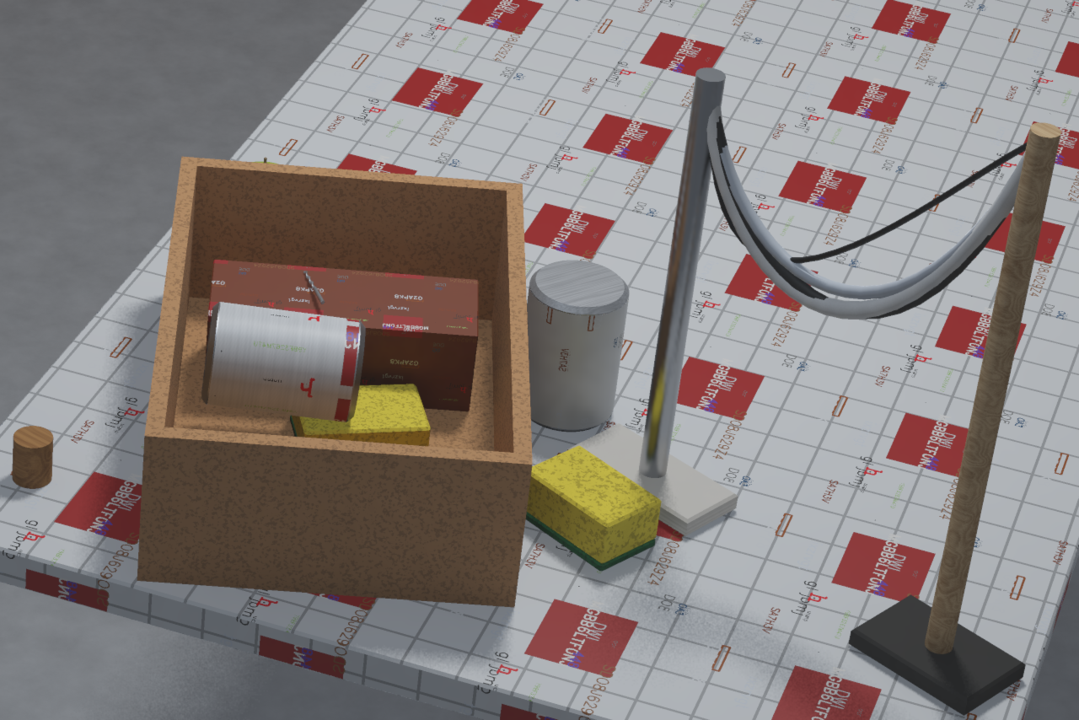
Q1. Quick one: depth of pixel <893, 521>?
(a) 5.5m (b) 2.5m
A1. b

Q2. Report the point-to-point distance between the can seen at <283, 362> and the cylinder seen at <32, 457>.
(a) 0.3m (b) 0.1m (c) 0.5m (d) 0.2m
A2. d

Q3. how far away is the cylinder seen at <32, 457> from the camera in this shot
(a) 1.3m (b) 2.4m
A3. b

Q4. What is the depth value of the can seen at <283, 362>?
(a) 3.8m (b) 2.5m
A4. b

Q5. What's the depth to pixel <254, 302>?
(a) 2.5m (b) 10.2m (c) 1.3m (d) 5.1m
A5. a

